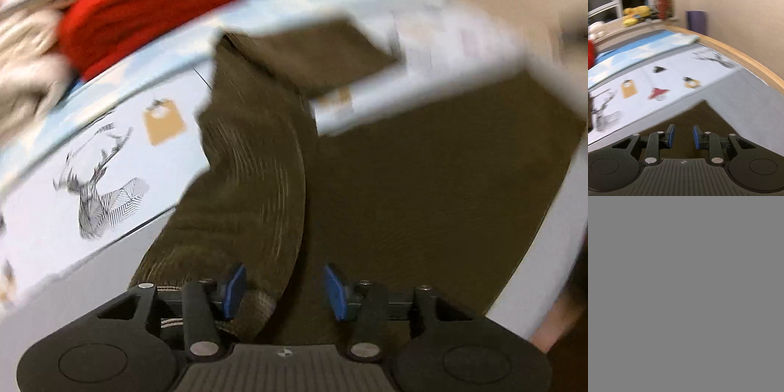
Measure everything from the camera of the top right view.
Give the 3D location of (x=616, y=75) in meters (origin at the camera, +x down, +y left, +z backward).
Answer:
(-0.127, 0.378, -0.523)

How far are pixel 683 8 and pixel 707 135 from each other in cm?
142.2

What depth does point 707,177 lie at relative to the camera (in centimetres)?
4.4

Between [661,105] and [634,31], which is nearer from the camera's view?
[661,105]

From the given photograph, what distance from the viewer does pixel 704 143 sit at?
0.286ft

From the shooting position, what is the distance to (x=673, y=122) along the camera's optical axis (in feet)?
1.053

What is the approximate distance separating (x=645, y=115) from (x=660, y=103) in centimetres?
6.4

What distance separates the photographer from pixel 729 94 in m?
0.390

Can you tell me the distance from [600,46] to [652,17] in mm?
734

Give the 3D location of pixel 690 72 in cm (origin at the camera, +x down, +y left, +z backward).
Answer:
(-10.9, -2.1, -48.7)

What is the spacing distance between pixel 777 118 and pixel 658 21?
144.6 cm

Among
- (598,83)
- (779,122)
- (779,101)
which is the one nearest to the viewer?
(779,122)

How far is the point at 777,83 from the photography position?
1.261ft

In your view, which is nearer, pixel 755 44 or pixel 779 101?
pixel 779 101

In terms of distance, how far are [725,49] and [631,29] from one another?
3.544ft

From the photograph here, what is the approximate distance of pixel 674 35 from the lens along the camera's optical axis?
865 mm

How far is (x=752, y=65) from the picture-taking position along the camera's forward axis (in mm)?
472

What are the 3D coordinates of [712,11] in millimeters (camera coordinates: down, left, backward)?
(-918, -286, -914)

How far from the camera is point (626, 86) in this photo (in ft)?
1.479

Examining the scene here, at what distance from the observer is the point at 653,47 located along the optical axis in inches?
28.91

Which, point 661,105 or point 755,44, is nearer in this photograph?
point 661,105

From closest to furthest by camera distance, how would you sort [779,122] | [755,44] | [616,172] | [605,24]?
[616,172]
[779,122]
[755,44]
[605,24]

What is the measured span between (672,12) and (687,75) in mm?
1171
